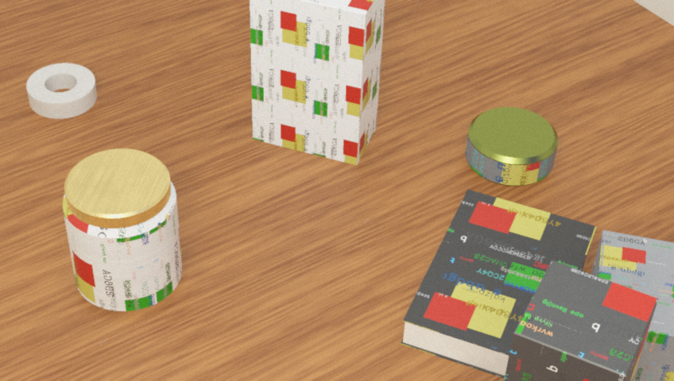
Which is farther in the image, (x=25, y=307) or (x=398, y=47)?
(x=398, y=47)

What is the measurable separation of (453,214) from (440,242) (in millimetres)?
39

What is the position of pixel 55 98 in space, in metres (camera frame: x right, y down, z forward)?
(-0.276, -0.090, 1.128)

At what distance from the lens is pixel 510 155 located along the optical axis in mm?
1061

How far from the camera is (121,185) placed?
90.3 centimetres

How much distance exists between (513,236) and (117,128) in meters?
0.40

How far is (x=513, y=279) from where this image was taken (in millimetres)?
952

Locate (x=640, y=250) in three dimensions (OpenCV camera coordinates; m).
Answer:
(0.240, 0.047, 0.911)

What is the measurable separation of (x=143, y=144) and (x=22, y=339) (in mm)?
256

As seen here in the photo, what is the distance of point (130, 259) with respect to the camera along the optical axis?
905 millimetres

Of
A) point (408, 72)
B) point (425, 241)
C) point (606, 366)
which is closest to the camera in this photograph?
point (606, 366)

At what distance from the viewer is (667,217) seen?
1057 millimetres

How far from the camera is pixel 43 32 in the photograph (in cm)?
124.6

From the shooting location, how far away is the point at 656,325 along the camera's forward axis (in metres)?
0.85

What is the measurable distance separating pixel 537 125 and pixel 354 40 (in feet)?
0.69

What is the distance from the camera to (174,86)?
3.873ft

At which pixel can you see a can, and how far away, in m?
(511, 146), 1.071 m
